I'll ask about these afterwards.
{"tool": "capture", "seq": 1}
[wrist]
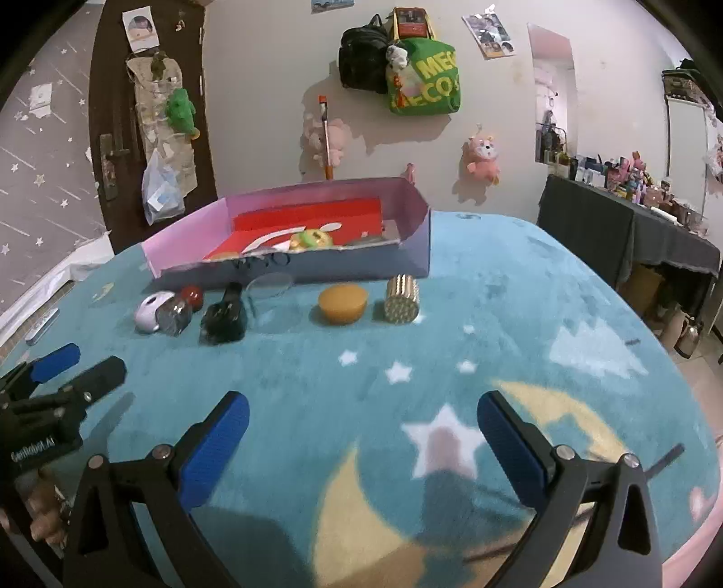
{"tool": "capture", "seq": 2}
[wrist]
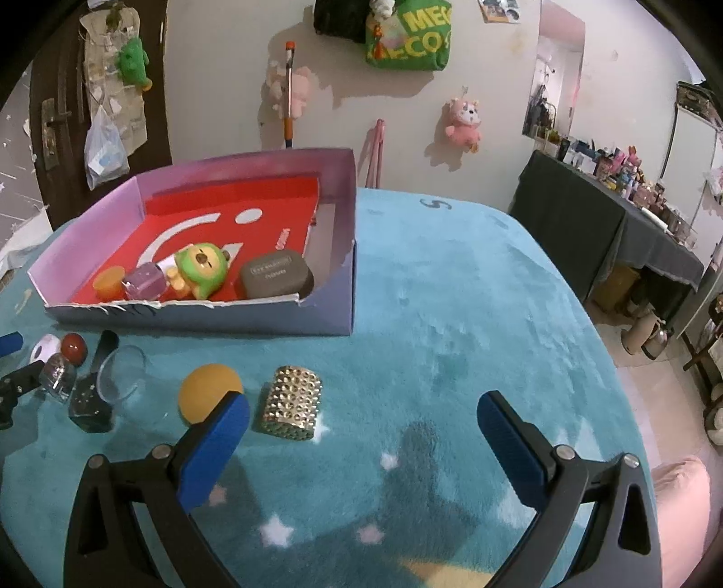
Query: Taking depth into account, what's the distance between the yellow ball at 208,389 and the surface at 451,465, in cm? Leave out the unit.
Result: 12.7
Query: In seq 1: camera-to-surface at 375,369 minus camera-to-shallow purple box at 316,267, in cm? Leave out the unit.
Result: -7.9
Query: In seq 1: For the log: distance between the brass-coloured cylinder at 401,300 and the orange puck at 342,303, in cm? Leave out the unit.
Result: 4.2
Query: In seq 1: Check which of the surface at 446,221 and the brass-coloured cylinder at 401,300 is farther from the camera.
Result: surface at 446,221
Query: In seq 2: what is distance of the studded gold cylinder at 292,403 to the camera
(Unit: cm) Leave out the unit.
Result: 11.5
